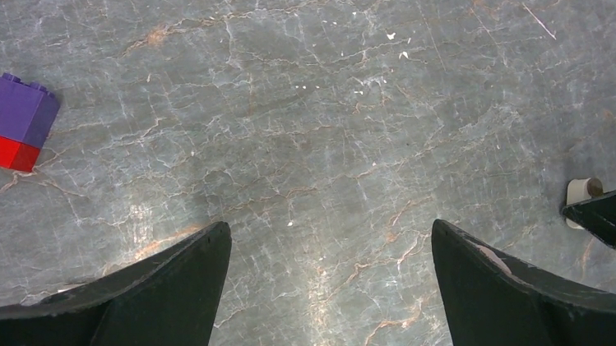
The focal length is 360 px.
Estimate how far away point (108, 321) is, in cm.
6.8
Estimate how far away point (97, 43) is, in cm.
28.5
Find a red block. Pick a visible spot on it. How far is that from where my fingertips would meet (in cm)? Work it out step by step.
Where the fingertips would meet: pixel (329, 228), depth ~ 14.9 cm
Red block: pixel (6, 154), depth ~ 23.6 cm
Forward = object depth - fingertip depth = 23.6 - 14.9 = 8.7 cm
Right of the fingertips ~ -21.7 cm
Down from the fingertips ~ -3.9 cm
Total distance = sqrt(forward**2 + right**2 + down**2) = sqrt(8.7**2 + (-21.7)**2 + (-3.9)**2) = 23.7 cm
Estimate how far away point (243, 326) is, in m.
0.312
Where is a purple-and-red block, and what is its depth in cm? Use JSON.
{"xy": [19, 107], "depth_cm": 23.9}
